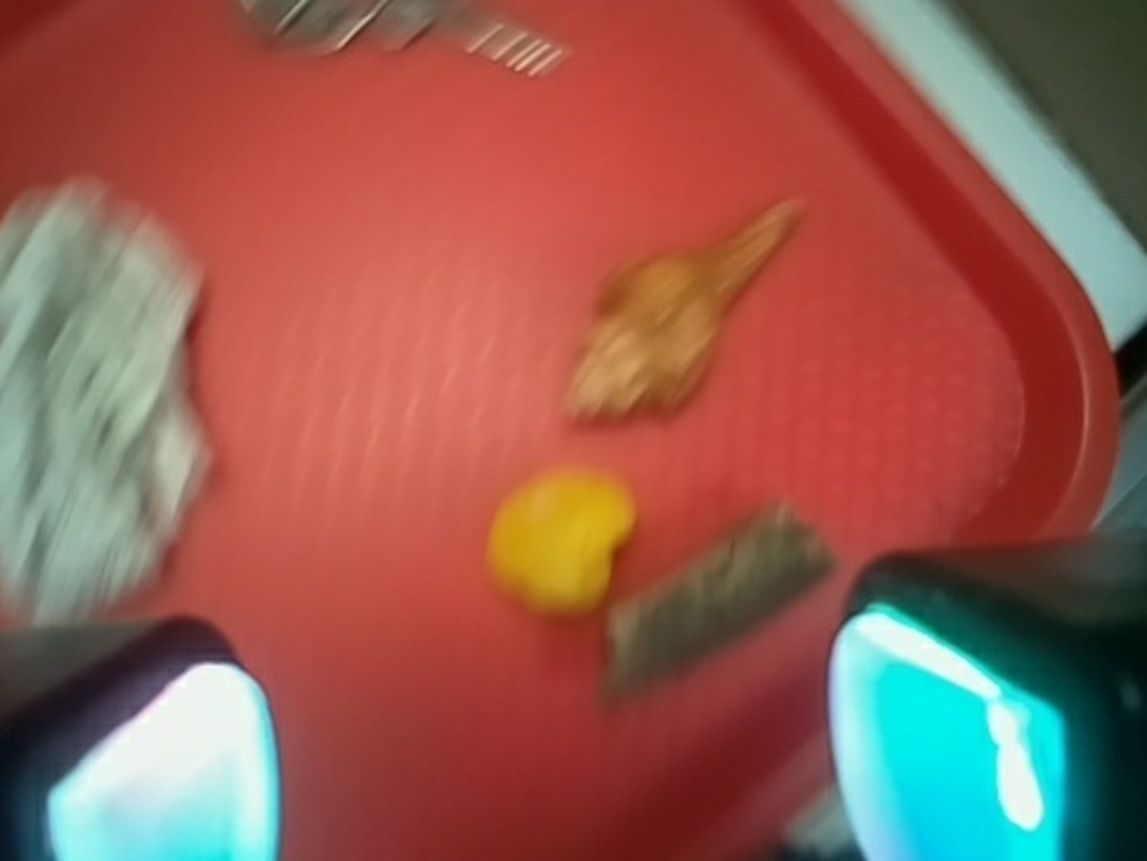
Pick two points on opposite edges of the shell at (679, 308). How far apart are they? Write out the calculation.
Physical size: about 2.7 cm
Endpoints: (621, 272), (719, 333)
Size in pixels = sqrt((719 - 621)^2 + (333 - 272)^2) = 115 px
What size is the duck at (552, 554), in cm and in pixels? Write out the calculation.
Physical size: about 3.4 cm
Endpoints: (533, 608), (585, 467)
Size in pixels = sqrt((585 - 533)^2 + (608 - 467)^2) = 150 px
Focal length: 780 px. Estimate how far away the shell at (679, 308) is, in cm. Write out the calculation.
Distance = focal length * physical size / size in pixels = 780 * 2.7 / 115 = 18.3 cm
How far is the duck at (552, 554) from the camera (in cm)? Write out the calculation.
Distance = focal length * physical size / size in pixels = 780 * 3.4 / 150 = 17.7 cm
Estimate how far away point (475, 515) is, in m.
0.195
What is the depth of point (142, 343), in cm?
17.7
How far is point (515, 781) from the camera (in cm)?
18.5
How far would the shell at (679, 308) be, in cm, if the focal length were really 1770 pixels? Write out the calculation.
Distance = focal length * physical size / size in pixels = 1770 * 2.7 / 115 = 41.6 cm
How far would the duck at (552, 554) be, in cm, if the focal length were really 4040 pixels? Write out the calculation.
Distance = focal length * physical size / size in pixels = 4040 * 3.4 / 150 = 91.6 cm
